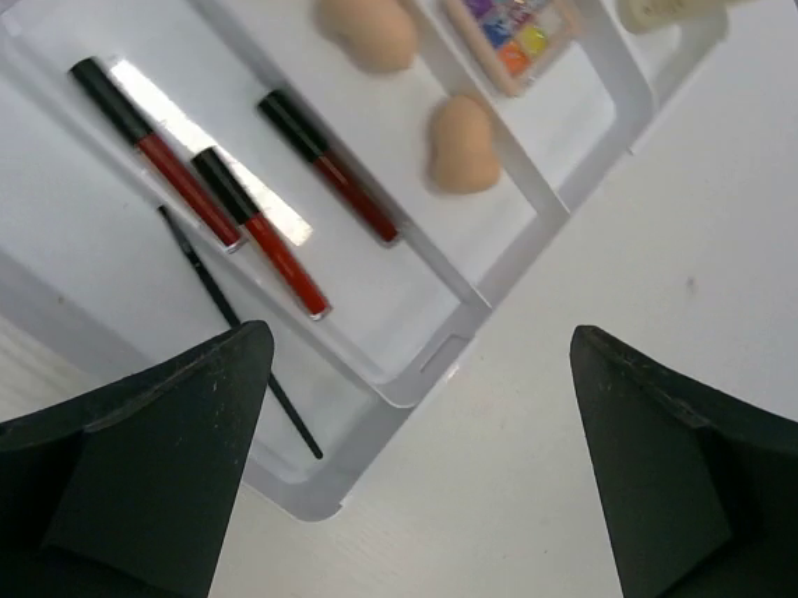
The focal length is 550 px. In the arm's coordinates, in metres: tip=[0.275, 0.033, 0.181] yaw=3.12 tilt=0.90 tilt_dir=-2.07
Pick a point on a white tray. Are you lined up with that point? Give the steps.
White tray: at (147, 0)
Where the gripper would land if lowered vertically: (282, 275)
Error right in the image ~ -0.057 m
Error up in the image ~ 0.129 m
Image right, in the arm's axes = (cos(yaw), sin(yaw)) = (cos(3.12), sin(3.12)) = (-1.000, 0.022)
Image up, in the arm's axes = (-sin(yaw), cos(yaw)) = (-0.022, -1.000)
Move = error right * image right + error up * image up = -0.057 * (-1.000, 0.022) + 0.129 * (-0.022, -1.000) = (0.054, -0.130) m
Goal = tip + move = (0.275, 0.033) + (0.054, -0.130) = (0.329, -0.097) m
Length of the move = sqrt(0.054**2 + (-0.130)**2) = 0.141 m
Lined up (within 0.02 m)? 0.141 >= 0.02, so no
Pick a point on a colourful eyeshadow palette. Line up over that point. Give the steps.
Colourful eyeshadow palette: at (513, 11)
Where the gripper would land if lowered vertically: (282, 275)
Error right in the image ~ 0.133 m
Error up in the image ~ 0.150 m
Image right, in the arm's axes = (cos(yaw), sin(yaw)) = (cos(3.12), sin(3.12)) = (-1.000, 0.022)
Image up, in the arm's axes = (-sin(yaw), cos(yaw)) = (-0.022, -1.000)
Move = error right * image right + error up * image up = 0.133 * (-1.000, 0.022) + 0.150 * (-0.022, -1.000) = (-0.136, -0.147) m
Goal = tip + move = (0.275, 0.033) + (-0.136, -0.147) = (0.139, -0.114) m
Length of the move = sqrt((-0.136)**2 + (-0.147)**2) = 0.200 m
Lined up before moving (within 0.02 m)? 0.200 >= 0.02, so no
